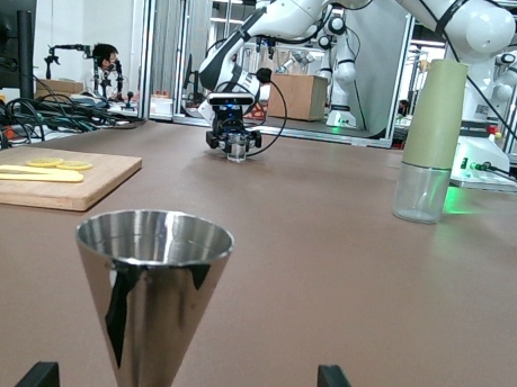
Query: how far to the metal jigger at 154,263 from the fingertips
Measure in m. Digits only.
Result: 0.07
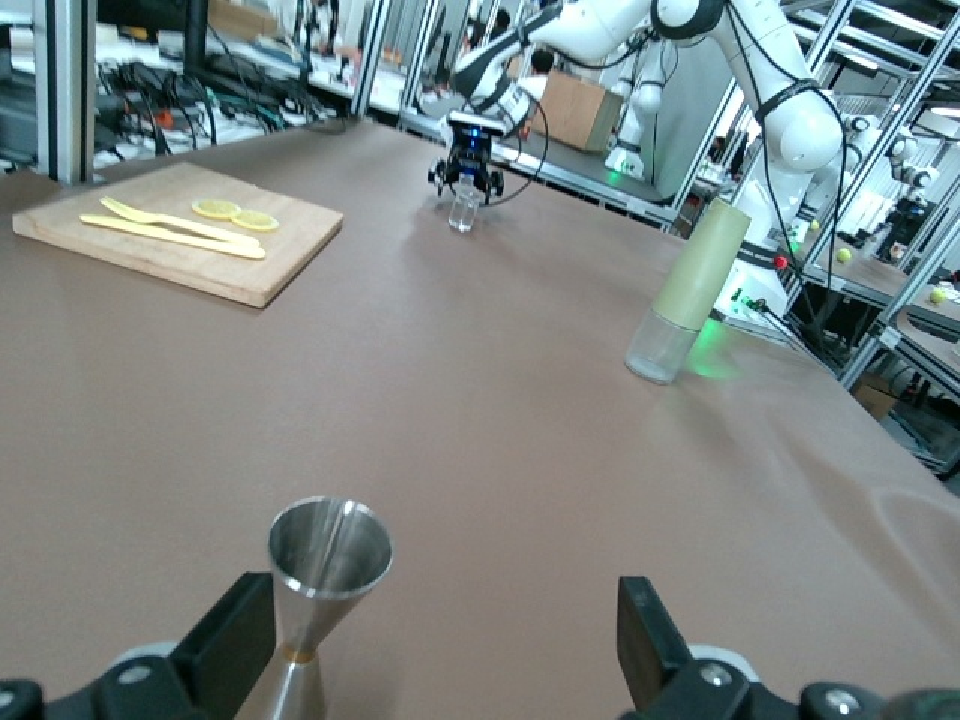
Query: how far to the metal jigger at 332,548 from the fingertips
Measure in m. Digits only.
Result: 0.08
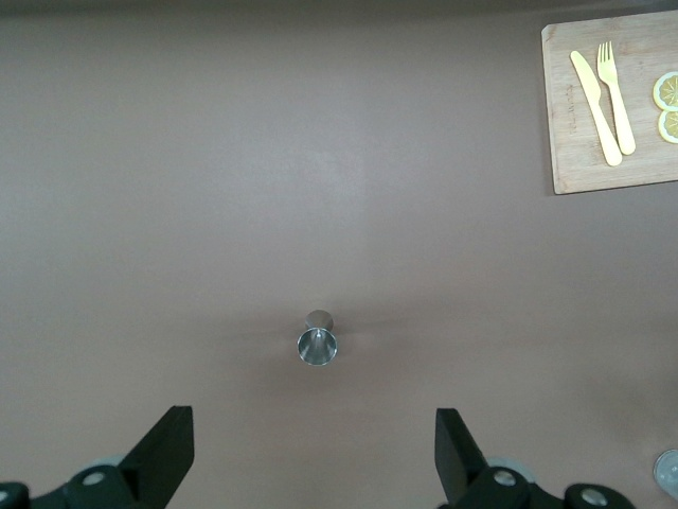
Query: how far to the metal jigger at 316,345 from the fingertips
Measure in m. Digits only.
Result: 0.35
